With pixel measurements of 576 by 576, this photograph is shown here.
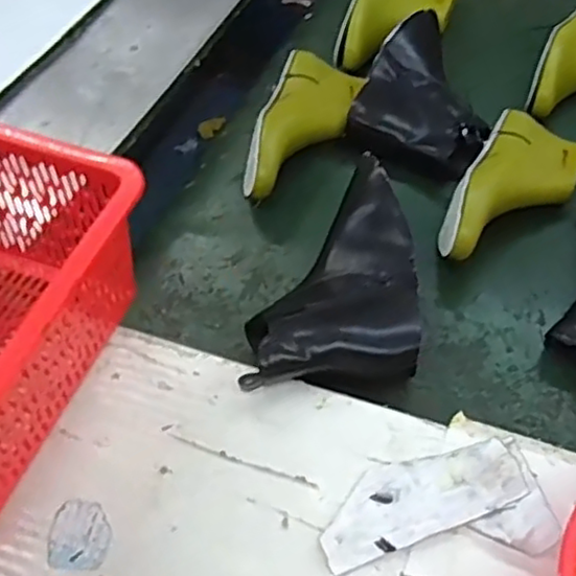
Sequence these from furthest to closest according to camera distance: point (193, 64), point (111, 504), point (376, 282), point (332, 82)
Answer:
point (193, 64), point (332, 82), point (376, 282), point (111, 504)

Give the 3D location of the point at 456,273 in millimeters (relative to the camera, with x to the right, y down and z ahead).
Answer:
(170, -15, 689)

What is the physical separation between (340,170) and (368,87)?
0.114 m

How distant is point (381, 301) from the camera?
1.972 feet

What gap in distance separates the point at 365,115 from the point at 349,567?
0.510 m

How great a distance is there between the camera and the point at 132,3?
991 mm

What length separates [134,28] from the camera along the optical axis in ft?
3.132

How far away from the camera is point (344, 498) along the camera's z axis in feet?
1.743

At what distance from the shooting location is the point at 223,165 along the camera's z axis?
83.5 centimetres

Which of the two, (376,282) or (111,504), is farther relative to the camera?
(376,282)

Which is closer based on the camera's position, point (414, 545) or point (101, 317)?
point (414, 545)

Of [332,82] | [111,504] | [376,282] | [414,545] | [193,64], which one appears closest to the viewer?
[414,545]

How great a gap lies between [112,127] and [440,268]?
16.41 inches

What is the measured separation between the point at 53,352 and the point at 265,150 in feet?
1.031

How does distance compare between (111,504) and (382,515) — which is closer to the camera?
(382,515)

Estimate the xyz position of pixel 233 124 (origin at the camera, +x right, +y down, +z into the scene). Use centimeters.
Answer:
(-6.7, -20.7, 89.1)

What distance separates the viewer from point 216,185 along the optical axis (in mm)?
817

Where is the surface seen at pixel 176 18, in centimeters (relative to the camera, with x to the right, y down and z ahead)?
(-14.9, -36.6, 95.6)

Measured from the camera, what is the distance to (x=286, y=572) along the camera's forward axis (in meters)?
0.512

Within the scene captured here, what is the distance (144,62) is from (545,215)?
1.766 ft

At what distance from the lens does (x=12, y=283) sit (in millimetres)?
680

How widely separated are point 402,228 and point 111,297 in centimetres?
26.9

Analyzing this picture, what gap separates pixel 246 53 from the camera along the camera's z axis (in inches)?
49.24
